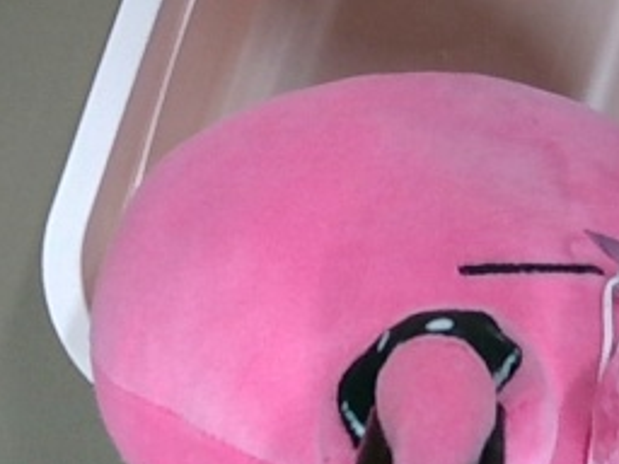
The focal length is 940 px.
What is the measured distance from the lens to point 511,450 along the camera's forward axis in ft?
0.503

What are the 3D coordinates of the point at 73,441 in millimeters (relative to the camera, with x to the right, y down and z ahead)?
(-109, 98, 494)

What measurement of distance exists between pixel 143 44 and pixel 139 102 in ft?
0.076

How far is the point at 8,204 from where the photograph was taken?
0.484 metres

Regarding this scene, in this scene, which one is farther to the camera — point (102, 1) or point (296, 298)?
point (102, 1)

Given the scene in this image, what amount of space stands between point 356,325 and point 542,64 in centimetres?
31.9

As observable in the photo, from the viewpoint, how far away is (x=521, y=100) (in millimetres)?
218

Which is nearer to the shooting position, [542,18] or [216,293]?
[216,293]

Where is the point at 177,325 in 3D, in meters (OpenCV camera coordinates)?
(-0.025, 0.018, 0.199)

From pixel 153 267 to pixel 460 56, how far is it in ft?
0.960

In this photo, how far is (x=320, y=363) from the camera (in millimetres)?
182

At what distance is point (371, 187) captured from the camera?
196mm

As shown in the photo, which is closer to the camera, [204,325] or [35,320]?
[204,325]

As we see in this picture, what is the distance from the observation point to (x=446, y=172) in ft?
0.637

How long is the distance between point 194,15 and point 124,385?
200mm

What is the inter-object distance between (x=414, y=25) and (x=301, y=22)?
0.056m

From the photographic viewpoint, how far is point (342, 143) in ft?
0.671

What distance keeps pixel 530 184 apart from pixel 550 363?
4.0cm

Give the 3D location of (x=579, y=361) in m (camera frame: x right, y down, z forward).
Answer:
(0.050, 0.024, 0.171)

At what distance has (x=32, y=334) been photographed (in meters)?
0.490

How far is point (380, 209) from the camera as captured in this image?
19.2 cm
